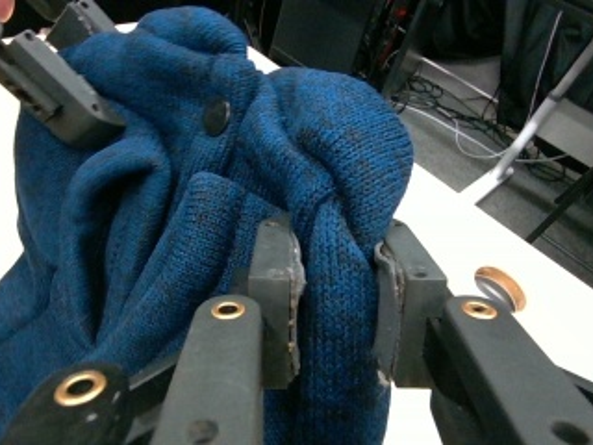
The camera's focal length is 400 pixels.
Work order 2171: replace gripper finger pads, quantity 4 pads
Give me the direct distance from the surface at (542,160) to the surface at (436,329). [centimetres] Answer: ~196.4 centimeters
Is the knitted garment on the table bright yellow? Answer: No, the knitted garment is blue.
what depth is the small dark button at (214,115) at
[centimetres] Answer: ~12.4 centimeters
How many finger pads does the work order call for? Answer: The work order calls for 4 pads.
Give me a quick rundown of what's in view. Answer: A blue knitted garment with a dark button is bunched up on a white table, with a wrist gripper's fingers around one fold of it. Another dark gripper is at the upper left, and a roll of tape sits on the table to the right. Cables and metal legs are visible on the floor behind.
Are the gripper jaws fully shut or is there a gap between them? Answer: Partly open, with fabric between them
